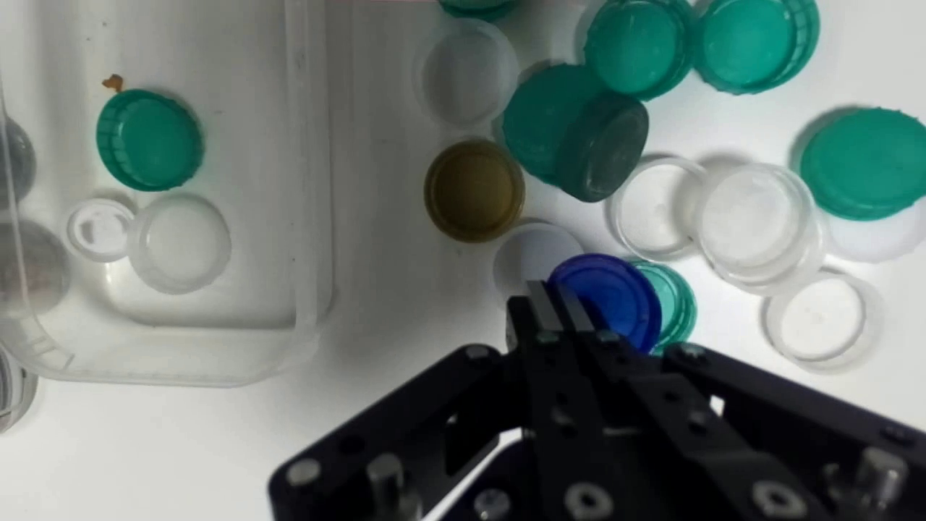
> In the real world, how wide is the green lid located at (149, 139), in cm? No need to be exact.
4 centimetres.
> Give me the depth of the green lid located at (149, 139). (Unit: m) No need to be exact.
0.22 metres.
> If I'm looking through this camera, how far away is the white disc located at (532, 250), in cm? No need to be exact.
22 centimetres.
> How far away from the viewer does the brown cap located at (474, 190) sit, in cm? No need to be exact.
21 centimetres.
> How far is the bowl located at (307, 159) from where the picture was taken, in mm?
221 millimetres.
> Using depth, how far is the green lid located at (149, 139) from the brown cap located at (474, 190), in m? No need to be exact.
0.13 metres.
